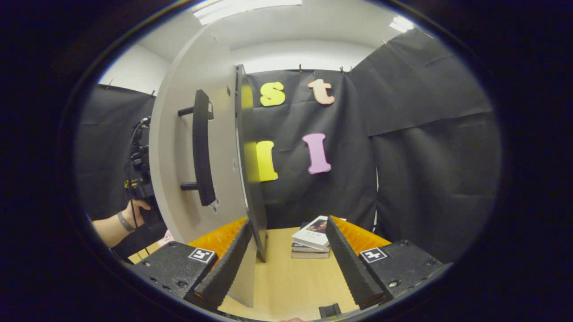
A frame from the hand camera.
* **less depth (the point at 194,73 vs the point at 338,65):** point at 194,73
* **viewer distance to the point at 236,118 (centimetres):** 45.1
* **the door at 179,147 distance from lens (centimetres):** 12.9
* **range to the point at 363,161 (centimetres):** 88.8
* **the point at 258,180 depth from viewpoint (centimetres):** 71.8
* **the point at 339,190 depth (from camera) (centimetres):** 92.8
